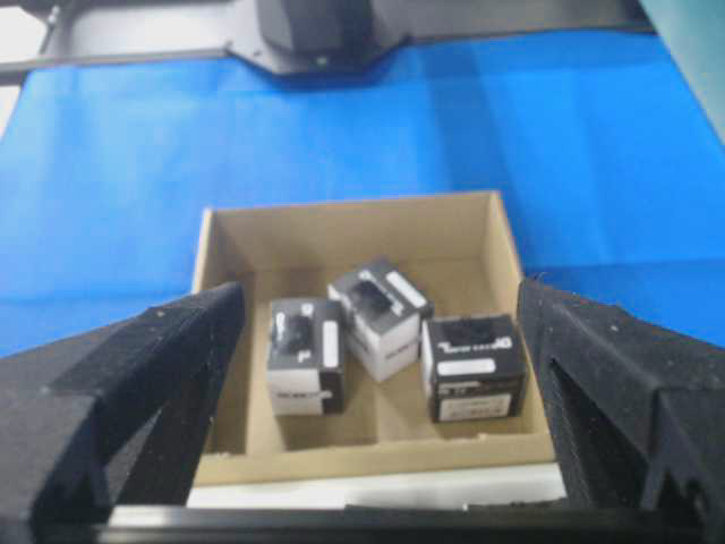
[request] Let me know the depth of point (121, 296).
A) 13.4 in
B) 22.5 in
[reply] B
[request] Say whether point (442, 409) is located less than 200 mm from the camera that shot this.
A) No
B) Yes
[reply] A
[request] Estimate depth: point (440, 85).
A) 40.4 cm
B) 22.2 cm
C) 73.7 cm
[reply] C
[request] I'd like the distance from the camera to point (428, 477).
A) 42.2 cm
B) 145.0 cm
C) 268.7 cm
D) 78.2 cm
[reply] A
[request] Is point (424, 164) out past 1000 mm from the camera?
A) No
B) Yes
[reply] A
